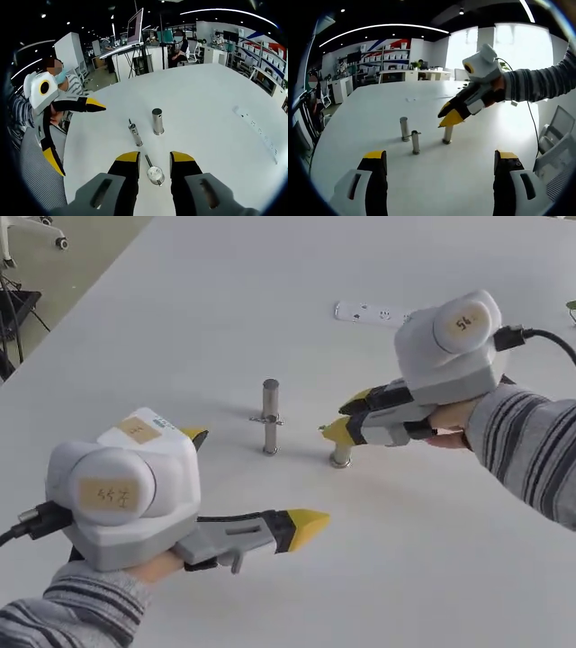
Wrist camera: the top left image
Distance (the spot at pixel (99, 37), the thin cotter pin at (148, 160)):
196.1 in.
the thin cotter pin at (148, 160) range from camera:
6.7 in.
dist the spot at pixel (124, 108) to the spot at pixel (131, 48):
15.3 in.
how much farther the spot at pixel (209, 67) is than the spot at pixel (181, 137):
13.6 in.
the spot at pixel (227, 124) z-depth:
8.0 in.
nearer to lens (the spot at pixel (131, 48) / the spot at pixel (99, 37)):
The spot at pixel (131, 48).
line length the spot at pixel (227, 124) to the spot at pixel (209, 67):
21.4 in.
